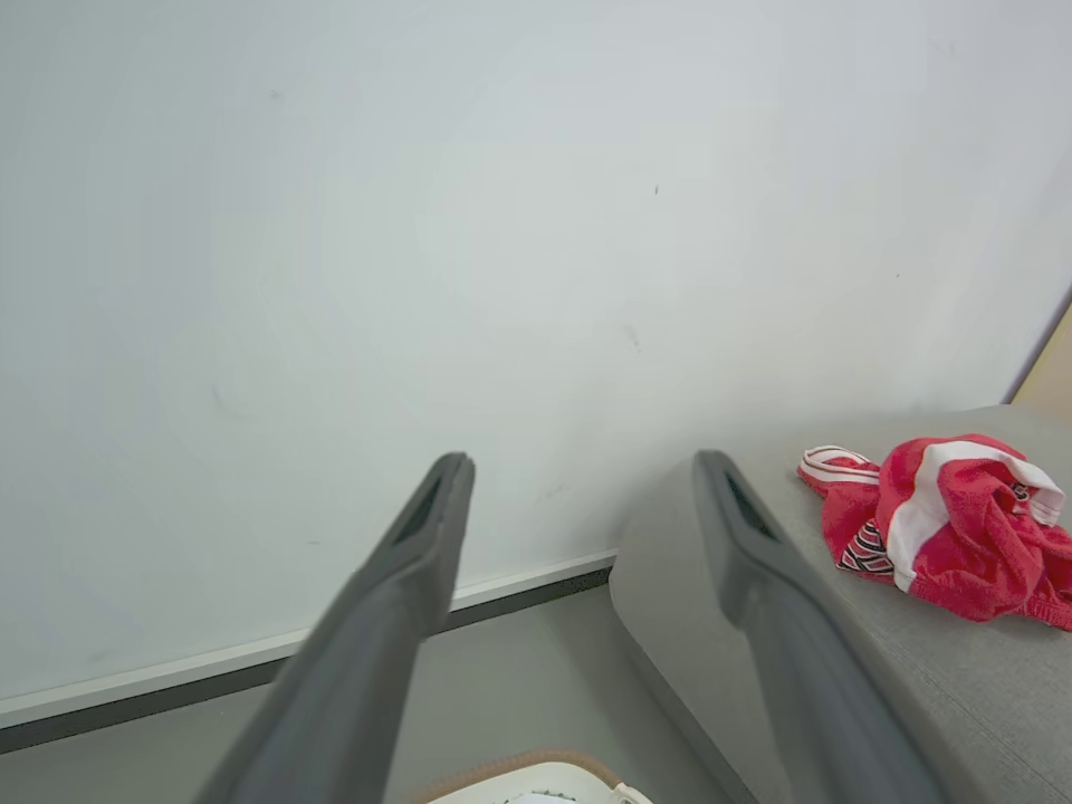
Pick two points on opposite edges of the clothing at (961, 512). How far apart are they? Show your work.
Real size ~ 14.8 cm
Edges: (926, 600), (991, 439)
Size in the image = sqrt((991 - 926)**2 + (600 - 439)**2) = 174 px
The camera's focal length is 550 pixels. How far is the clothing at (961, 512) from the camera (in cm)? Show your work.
Distance = focal length * real size / size in the image = 550 * 14.8 / 174 = 46.8 cm
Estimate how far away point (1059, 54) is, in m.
0.81
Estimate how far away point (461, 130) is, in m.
0.45
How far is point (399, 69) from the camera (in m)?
0.41
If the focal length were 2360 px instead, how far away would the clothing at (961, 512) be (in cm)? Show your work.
Distance = focal length * real size / size in the image = 2360 * 14.8 / 174 = 200.7 cm
